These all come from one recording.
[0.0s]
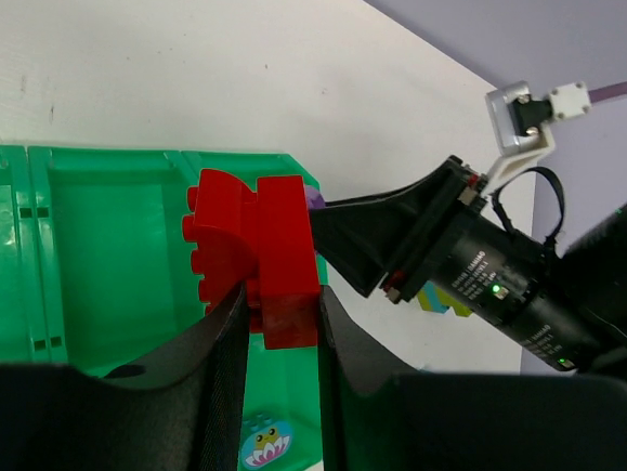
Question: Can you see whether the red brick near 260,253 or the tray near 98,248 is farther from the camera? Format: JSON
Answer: {"result": "tray"}

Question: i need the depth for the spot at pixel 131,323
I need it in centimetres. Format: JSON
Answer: {"result_cm": 38.1}

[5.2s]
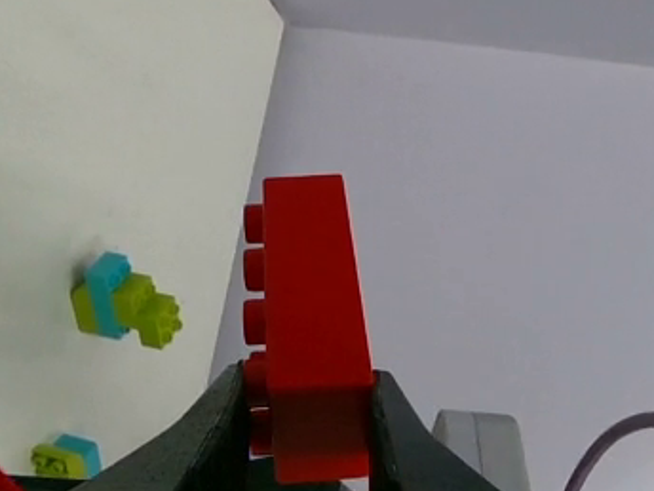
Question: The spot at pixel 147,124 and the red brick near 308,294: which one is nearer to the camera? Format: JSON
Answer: {"result": "red brick near 308,294"}

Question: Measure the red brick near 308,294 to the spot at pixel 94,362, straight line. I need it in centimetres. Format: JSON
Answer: {"result_cm": 54.0}

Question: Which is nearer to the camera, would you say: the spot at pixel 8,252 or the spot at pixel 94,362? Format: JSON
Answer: {"result": "spot at pixel 8,252"}

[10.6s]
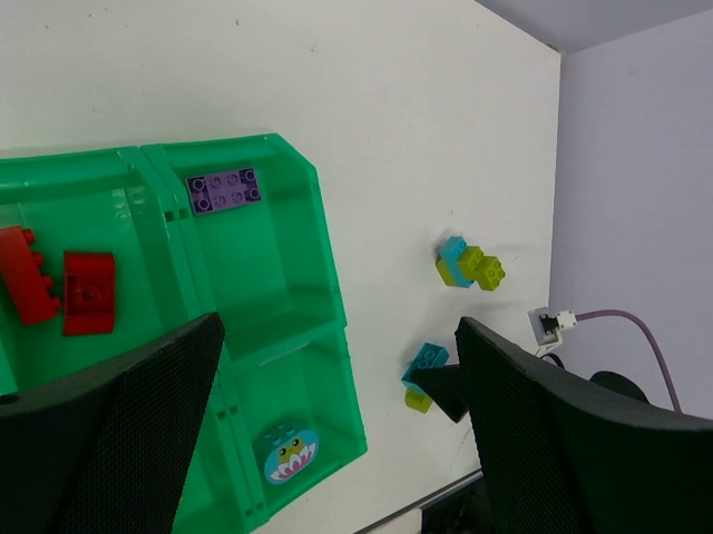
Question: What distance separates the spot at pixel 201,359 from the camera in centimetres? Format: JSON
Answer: {"result_cm": 13.1}

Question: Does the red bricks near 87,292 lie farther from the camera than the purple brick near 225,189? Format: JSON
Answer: {"result": false}

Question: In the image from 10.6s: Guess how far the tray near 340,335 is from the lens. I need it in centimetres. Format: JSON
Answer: {"result_cm": 39.3}

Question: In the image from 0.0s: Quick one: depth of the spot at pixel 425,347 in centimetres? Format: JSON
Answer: {"result_cm": 63.3}

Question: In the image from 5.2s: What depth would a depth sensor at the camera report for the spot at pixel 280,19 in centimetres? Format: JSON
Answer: {"result_cm": 92.2}

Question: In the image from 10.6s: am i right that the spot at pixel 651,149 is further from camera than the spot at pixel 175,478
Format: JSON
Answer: {"result": true}

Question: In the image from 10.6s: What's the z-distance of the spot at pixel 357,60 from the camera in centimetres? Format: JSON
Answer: {"result_cm": 48.0}

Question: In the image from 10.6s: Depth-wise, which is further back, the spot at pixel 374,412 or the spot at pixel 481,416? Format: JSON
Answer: {"result": "spot at pixel 374,412"}

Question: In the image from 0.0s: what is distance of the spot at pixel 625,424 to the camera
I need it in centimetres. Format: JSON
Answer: {"result_cm": 3.2}

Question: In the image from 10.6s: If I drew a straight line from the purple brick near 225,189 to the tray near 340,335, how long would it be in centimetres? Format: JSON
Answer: {"result_cm": 16.3}

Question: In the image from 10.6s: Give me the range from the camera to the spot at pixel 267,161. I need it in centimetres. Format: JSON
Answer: {"result_cm": 38.8}

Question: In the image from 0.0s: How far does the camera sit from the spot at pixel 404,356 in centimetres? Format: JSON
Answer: {"result_cm": 60.7}

